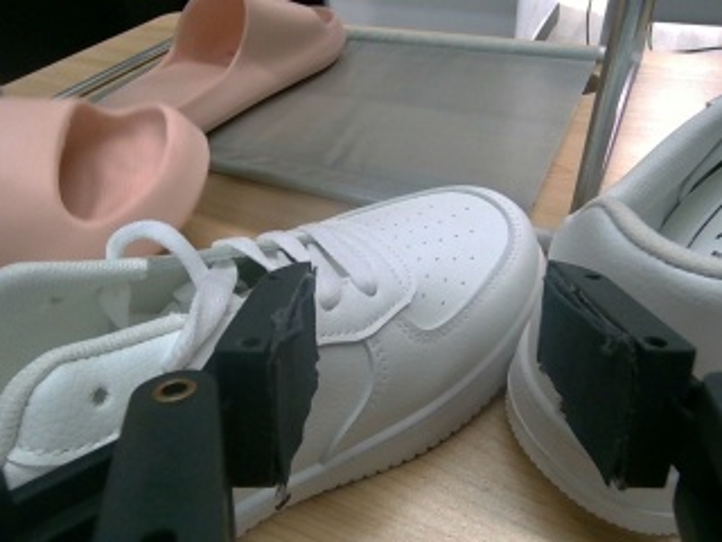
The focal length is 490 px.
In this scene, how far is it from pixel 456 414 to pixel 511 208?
0.084m

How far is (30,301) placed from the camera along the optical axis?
0.135 meters

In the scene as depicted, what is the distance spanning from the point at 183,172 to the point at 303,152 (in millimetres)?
111

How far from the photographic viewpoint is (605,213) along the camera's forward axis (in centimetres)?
12.3

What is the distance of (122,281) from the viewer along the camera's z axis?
0.478 feet

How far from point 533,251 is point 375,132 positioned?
0.202 meters

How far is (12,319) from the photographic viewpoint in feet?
0.448

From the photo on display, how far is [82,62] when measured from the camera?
0.552 metres

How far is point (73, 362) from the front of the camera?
0.104 meters

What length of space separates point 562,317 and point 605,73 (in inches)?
5.60

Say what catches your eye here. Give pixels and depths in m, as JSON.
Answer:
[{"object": "sneakers", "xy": [362, 294], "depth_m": 0.155}]

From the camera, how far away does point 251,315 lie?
0.086 m

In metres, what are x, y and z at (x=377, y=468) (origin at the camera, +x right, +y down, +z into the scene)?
(0.006, 0.071, 0.176)

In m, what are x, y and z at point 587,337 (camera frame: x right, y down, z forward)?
(0.039, 0.011, 0.082)

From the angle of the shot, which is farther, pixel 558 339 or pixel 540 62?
pixel 540 62

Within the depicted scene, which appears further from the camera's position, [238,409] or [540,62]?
[540,62]

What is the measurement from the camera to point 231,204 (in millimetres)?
323

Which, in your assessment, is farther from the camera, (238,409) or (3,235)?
(3,235)
